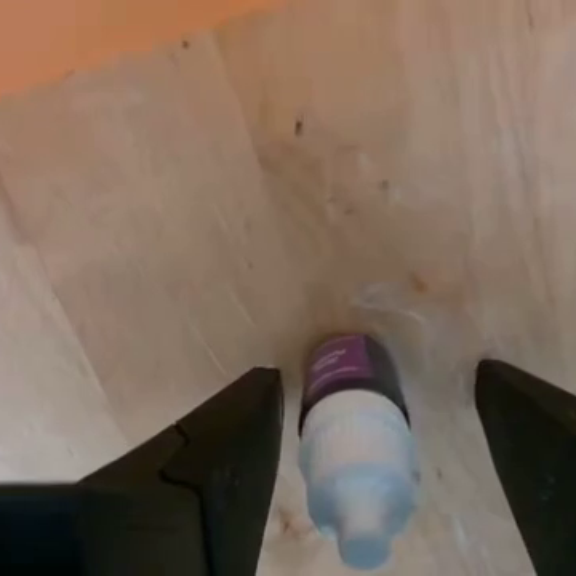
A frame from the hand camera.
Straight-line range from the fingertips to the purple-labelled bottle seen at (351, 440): 3.7 centimeters.
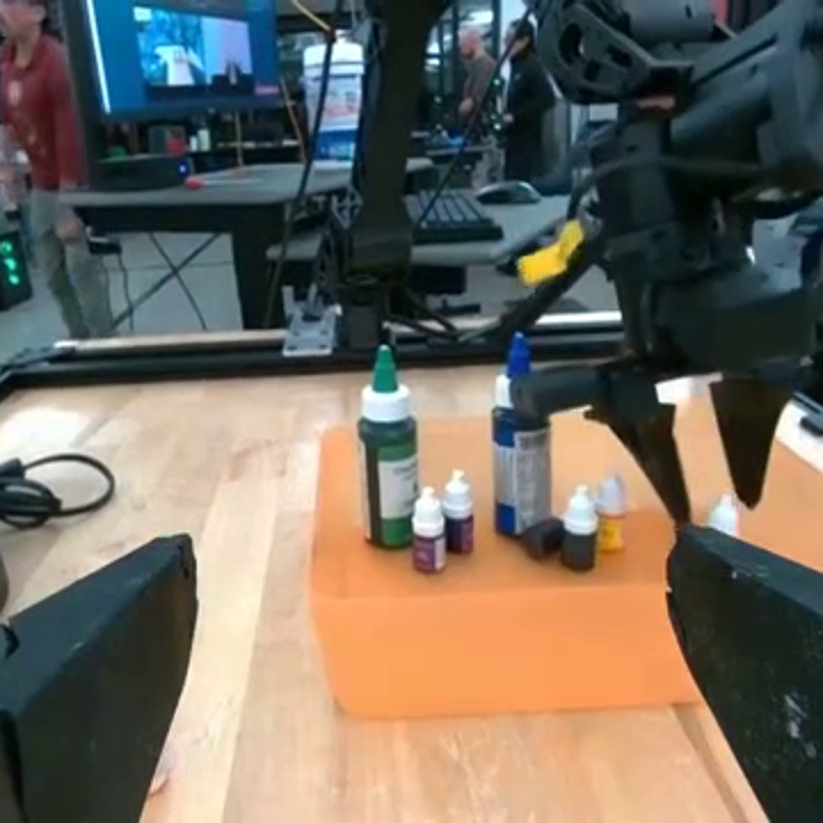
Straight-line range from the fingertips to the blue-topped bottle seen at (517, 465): 31.2 centimeters.
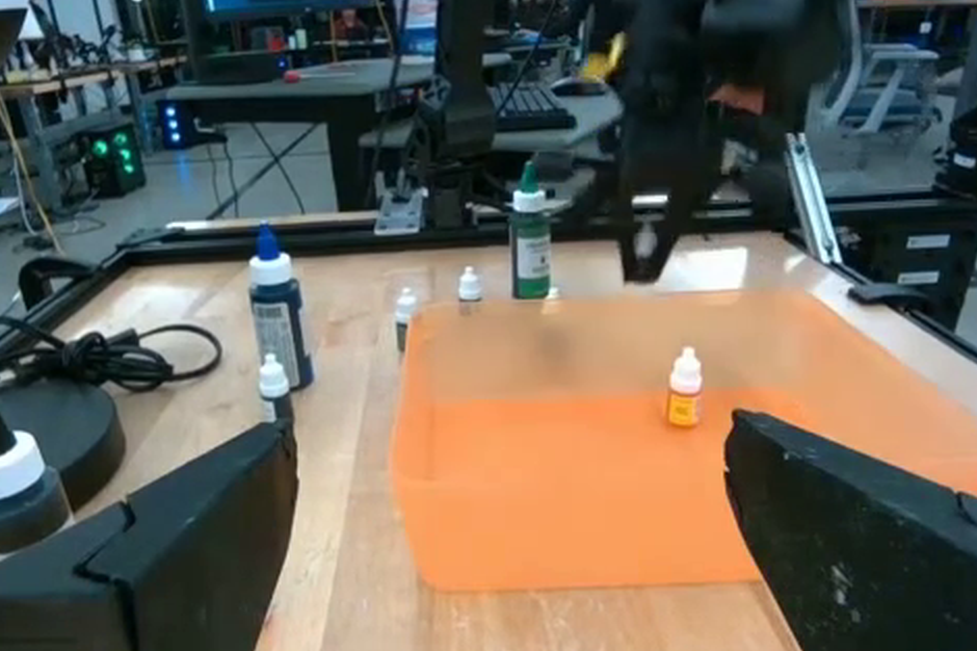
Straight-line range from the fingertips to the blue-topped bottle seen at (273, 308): 36.2 centimeters.
